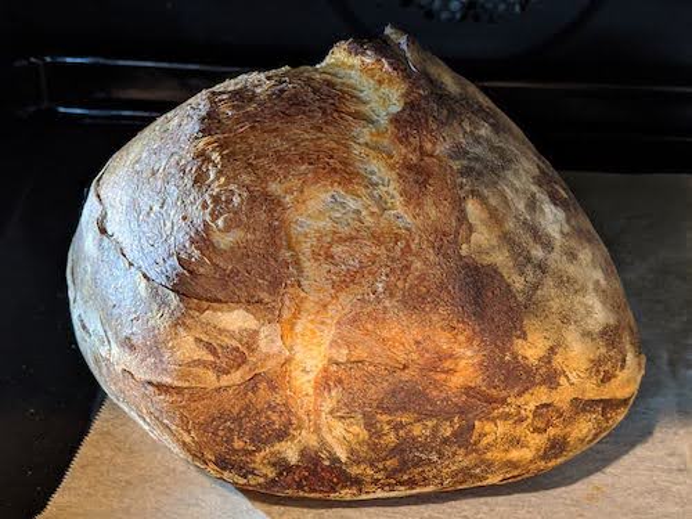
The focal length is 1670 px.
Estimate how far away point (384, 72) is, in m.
0.734
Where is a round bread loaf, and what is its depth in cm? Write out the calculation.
Location: (350, 283)
Endpoints: (80, 224), (637, 345)
Apparent size = sqrt((637 - 80)**2 + (345 - 224)**2) = 570 px
Real size ~ 24.0 cm
Distance = focal length * real size / apparent size = 1670 * 24.0 / 570 = 70.3 cm
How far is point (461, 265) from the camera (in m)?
0.699
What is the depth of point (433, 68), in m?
0.755
